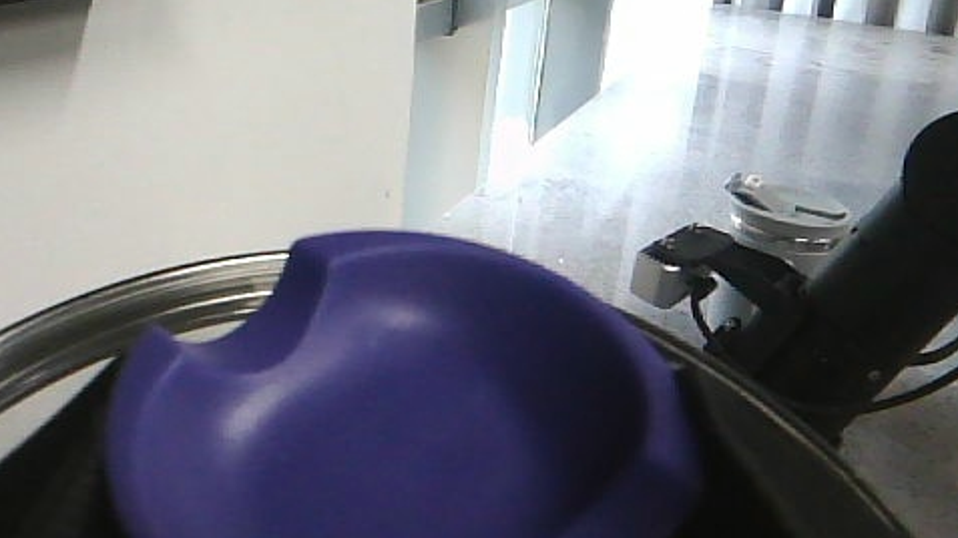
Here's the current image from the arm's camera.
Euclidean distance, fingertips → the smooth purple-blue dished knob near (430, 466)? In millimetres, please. 20 mm
